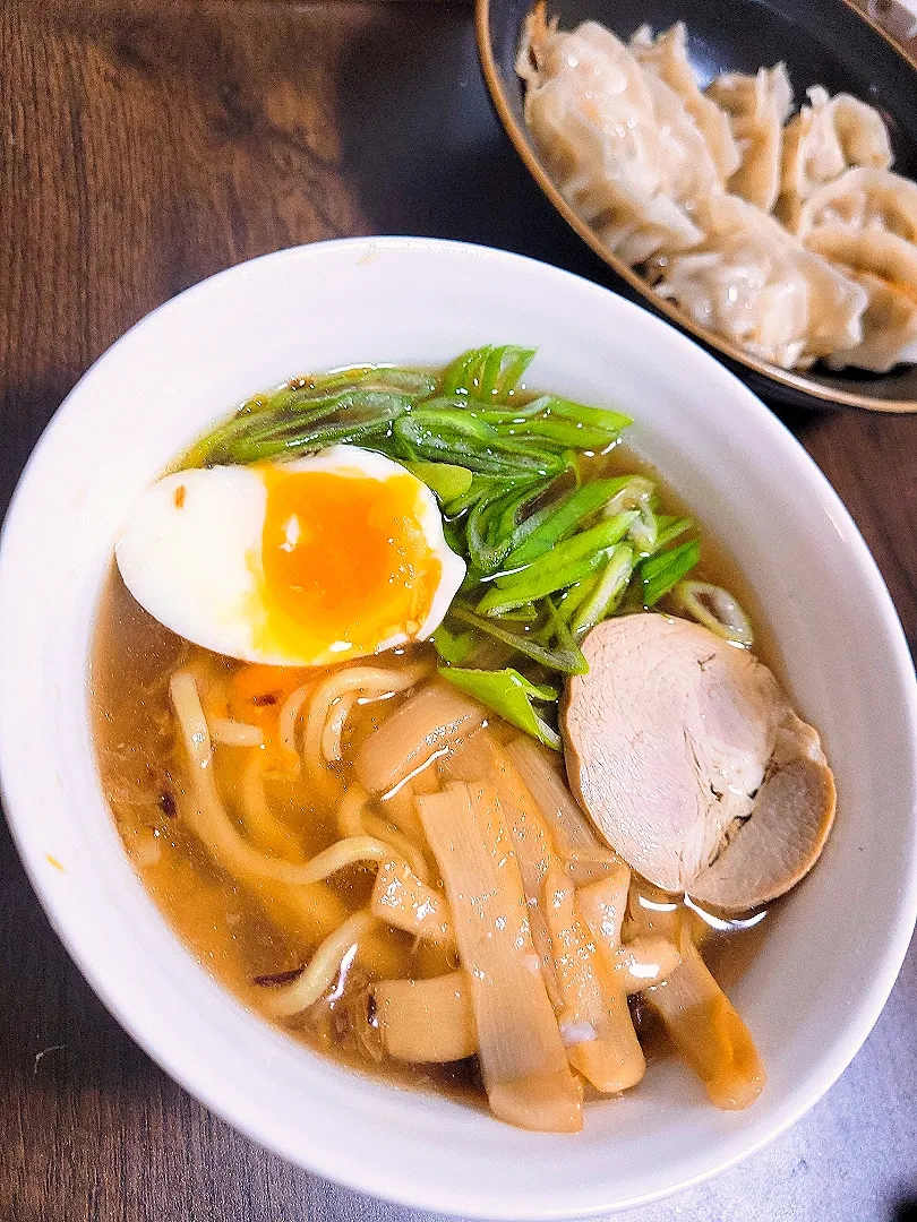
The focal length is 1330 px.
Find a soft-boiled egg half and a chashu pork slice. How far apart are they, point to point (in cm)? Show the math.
Soft-boiled egg half: pixel (291, 559), depth ≈ 22.3 cm
Chashu pork slice: pixel (694, 763), depth ≈ 23.3 cm
Gap in the image plane ≈ 7.8 cm
Depth gap = 23.3 - 22.3 = 1.0 cm
Total distance = √(gap in the image plane² + depth gap²) = √(7.8² + 1.0²) = 7.9 cm
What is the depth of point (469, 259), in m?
0.226
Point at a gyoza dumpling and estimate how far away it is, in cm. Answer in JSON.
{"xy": [764, 289], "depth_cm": 27.3}
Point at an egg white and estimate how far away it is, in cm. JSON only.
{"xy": [228, 551], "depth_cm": 21.9}
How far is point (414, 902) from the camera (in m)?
0.211
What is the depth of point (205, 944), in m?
0.204
